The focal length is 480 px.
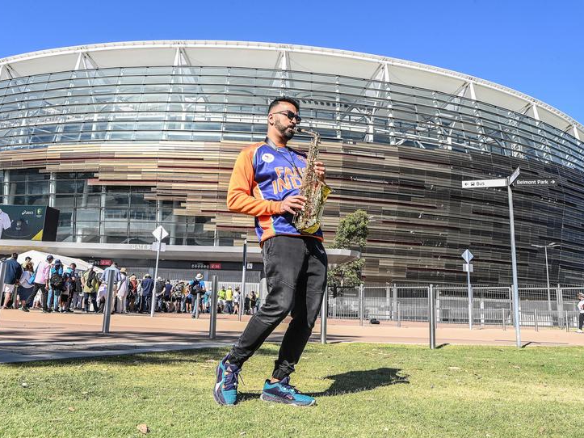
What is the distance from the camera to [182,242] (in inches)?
1423

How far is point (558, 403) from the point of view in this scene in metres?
3.13

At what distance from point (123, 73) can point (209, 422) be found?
43.4 meters

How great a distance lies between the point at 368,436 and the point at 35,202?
42.0m

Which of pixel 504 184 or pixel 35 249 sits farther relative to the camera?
pixel 35 249

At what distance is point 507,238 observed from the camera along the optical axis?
3997cm

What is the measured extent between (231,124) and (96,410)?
120 ft

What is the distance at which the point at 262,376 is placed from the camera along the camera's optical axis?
3.96m

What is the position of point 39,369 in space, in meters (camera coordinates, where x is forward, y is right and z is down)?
(3.43, -1.84, 1.10)

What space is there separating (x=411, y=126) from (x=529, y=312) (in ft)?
83.3

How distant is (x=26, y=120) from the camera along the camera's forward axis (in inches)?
1557

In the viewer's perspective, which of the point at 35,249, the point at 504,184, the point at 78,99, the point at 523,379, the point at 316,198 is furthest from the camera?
the point at 78,99

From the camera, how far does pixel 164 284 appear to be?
2299cm

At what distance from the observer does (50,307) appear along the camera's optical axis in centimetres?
1491

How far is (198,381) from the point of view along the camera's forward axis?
3417 mm

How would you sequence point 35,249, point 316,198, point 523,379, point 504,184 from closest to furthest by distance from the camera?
1. point 316,198
2. point 523,379
3. point 504,184
4. point 35,249

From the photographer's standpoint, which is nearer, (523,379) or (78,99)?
(523,379)

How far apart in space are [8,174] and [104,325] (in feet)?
122

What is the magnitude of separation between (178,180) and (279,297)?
3431cm

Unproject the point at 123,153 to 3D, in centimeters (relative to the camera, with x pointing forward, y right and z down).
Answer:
(3608, -1291, -497)

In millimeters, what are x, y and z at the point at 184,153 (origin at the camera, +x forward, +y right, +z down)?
(35764, -8120, -4976)

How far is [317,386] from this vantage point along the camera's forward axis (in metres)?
3.51

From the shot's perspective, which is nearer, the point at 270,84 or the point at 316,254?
the point at 316,254
